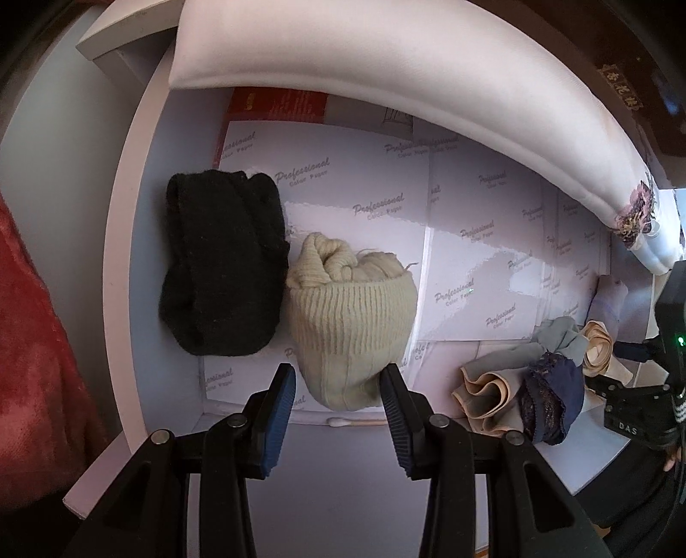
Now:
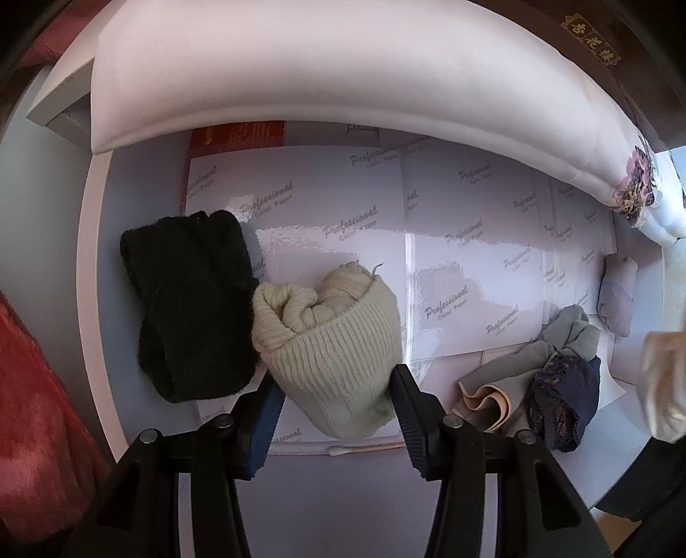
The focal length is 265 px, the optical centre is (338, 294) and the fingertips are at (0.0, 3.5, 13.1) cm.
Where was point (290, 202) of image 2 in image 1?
[325, 177]
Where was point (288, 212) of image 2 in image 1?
[322, 186]
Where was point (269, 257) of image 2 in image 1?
[299, 226]
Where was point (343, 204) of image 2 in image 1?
[374, 187]
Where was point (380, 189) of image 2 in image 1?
[409, 179]
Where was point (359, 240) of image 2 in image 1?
[385, 222]
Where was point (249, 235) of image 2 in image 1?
[284, 201]
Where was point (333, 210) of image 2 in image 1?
[364, 191]
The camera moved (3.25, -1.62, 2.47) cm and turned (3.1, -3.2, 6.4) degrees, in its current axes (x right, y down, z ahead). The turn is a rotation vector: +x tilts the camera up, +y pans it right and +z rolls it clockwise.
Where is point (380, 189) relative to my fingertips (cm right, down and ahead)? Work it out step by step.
Match in image 1: (409, 179)
Lens distortion: too large to triangulate
Depth ≈ 17.0 cm
Right of the camera ≈ 2.9 cm
Down from the camera ≈ -7.2 cm
From the fingertips = (right, down, depth) - fingertips = (2.9, -7.2, 17.0) - (0.0, 3.5, 13.1) = (2.9, -10.7, 3.9) cm
Between the fingers? no
